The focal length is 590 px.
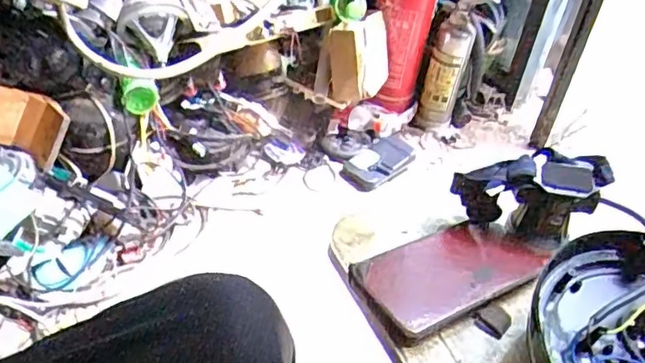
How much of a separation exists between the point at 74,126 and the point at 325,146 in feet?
1.87

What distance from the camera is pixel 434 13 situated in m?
1.41

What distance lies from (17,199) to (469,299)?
2.812 feet

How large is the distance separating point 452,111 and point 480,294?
1182mm

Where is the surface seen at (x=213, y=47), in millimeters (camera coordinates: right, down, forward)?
(-221, -269, 1186)

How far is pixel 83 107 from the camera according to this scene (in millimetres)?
1129

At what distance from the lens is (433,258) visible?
1.666ft

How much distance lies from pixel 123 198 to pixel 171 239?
4.86 inches

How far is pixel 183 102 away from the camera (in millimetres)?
1279

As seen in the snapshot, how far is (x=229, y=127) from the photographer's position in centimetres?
132.1

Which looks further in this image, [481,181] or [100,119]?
[100,119]

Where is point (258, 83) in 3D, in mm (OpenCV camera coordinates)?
(-149, -226, 1365)

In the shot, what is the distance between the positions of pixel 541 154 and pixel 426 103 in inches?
41.22

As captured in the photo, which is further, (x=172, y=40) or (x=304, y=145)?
(x=304, y=145)

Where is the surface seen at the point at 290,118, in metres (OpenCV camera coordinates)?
(-0.078, -0.153, 1.439)

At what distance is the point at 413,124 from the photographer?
1.55 meters

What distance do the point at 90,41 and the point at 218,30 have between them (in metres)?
0.25

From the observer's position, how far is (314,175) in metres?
1.35

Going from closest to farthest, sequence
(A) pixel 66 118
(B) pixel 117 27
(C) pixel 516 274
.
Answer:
(C) pixel 516 274 < (A) pixel 66 118 < (B) pixel 117 27

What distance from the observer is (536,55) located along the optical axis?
1.63 metres

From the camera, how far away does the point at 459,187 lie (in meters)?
0.56

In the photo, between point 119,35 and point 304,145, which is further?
point 304,145

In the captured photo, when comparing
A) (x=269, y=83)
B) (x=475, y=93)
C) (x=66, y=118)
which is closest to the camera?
(x=66, y=118)
